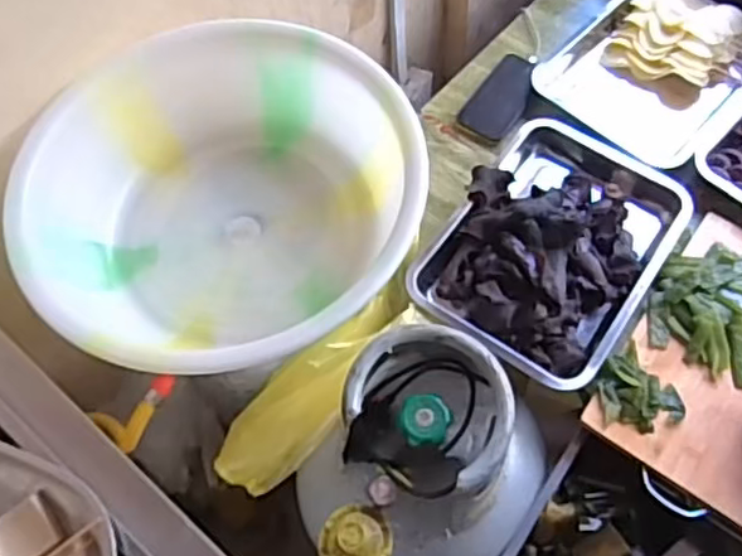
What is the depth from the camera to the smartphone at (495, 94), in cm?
121.8
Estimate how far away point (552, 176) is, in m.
1.01
